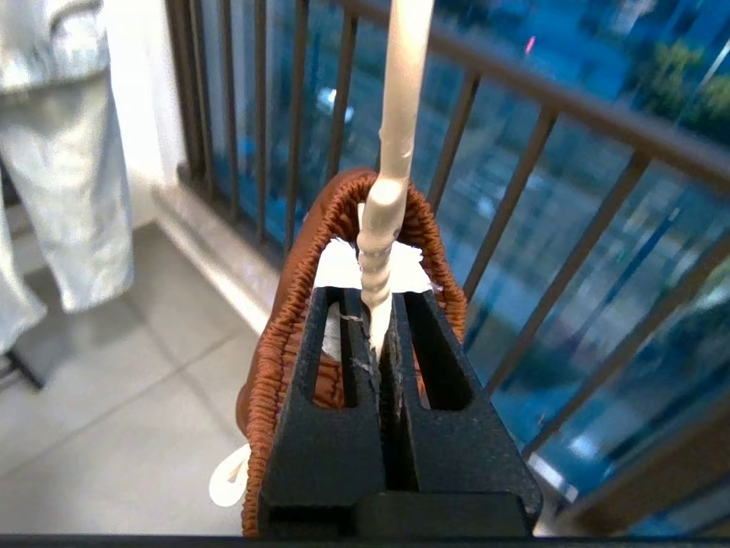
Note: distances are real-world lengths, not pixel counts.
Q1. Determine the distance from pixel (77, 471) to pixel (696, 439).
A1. 142.6 cm

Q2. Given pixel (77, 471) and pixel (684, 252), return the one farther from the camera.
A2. Pixel (77, 471)

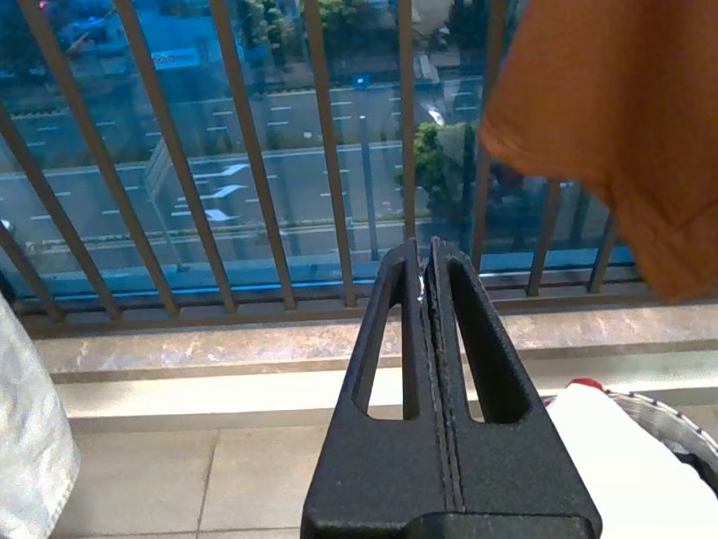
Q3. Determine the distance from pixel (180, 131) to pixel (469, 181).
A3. 51.8 cm

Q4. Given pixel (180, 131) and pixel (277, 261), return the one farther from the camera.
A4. Pixel (277, 261)

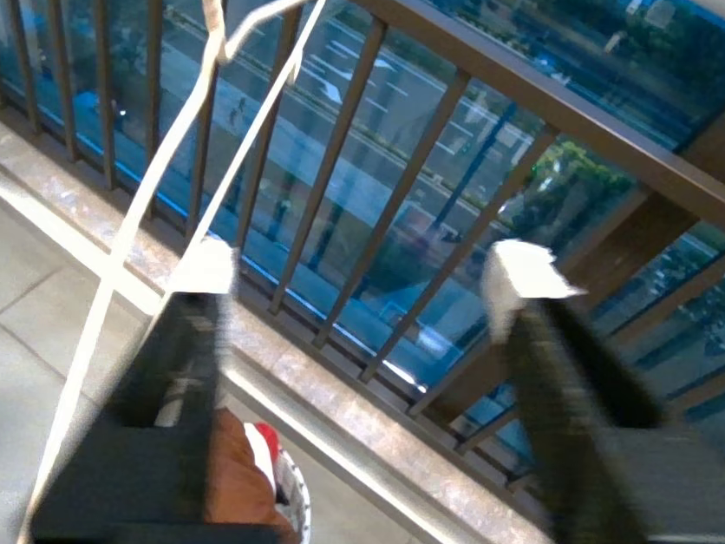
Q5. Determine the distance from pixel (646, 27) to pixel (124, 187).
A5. 117.0 cm

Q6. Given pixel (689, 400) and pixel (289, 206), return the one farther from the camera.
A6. Pixel (289, 206)

